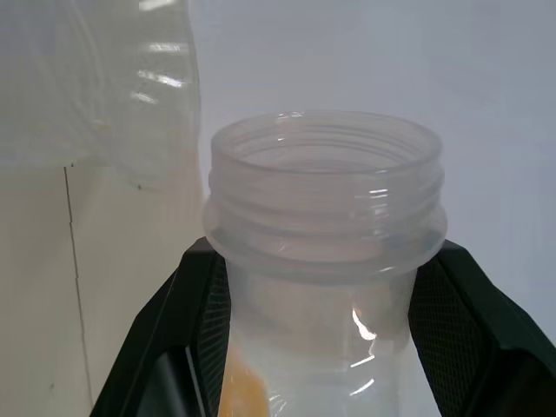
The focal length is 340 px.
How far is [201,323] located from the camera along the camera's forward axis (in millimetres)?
62

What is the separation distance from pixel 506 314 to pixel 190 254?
6.1 centimetres

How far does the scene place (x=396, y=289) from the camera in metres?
0.077

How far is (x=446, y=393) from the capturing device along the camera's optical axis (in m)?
0.067

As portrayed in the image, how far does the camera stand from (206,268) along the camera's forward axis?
0.230 ft

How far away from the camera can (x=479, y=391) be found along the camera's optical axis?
61mm

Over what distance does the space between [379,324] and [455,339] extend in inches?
0.77

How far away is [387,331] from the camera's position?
0.085m

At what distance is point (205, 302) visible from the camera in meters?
0.064

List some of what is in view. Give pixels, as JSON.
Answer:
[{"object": "tipped flask", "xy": [323, 251]}]

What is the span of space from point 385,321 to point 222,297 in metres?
0.039

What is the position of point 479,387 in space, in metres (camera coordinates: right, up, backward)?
(0.037, -0.032, -0.061)

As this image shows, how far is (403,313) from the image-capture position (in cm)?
8.2

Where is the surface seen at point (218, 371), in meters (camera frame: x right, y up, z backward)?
(-0.011, -0.033, -0.070)
